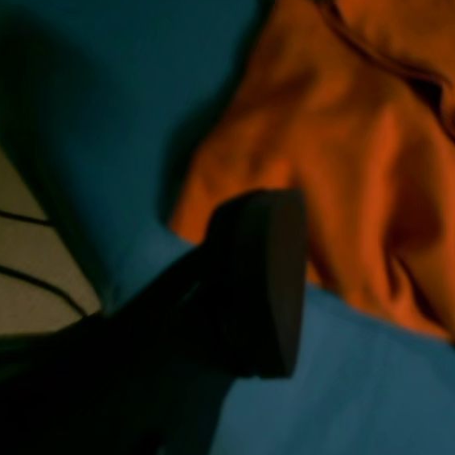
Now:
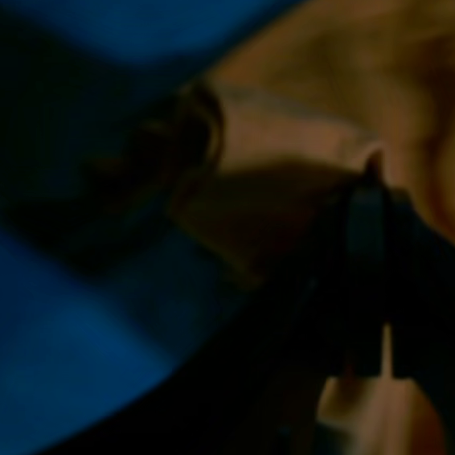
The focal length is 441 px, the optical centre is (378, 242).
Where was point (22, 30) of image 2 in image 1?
out of view
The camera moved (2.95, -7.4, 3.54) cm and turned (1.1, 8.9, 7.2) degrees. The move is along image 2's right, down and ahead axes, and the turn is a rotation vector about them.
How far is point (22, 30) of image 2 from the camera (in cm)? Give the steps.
In image 1: out of view, so can't triangulate
Depth by eye ≈ 19.2 cm
